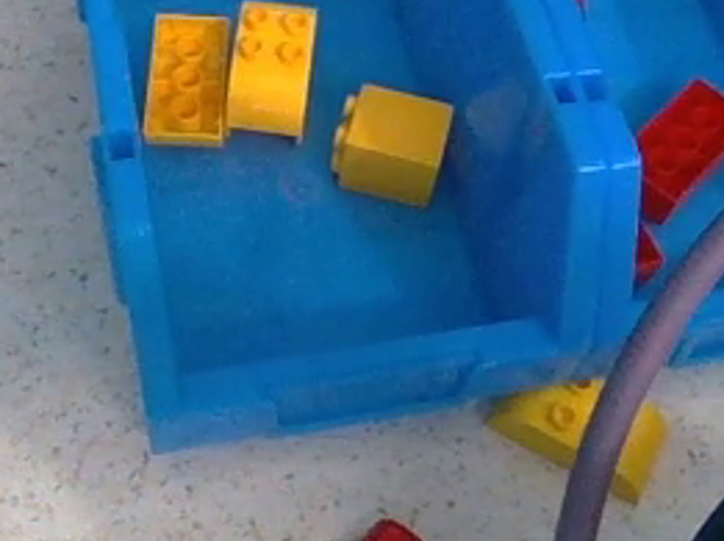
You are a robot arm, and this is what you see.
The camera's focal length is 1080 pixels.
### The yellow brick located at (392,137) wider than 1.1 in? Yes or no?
Yes

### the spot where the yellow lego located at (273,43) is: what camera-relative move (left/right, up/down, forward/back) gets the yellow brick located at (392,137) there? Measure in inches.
left by 1.9; up by 1.6; forward by 0.3

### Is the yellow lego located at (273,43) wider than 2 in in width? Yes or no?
No

